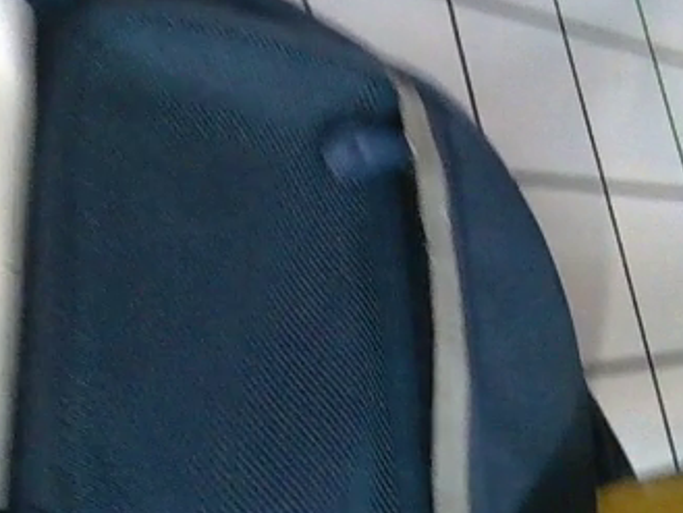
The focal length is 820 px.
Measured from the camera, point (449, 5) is 43 cm away.
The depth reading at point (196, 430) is 17 cm.
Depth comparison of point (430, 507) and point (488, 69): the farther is point (488, 69).
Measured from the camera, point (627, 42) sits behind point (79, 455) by 39 cm.
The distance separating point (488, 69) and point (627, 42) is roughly 16 cm.
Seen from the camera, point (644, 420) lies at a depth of 44 cm.
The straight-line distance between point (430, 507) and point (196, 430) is 7 cm.
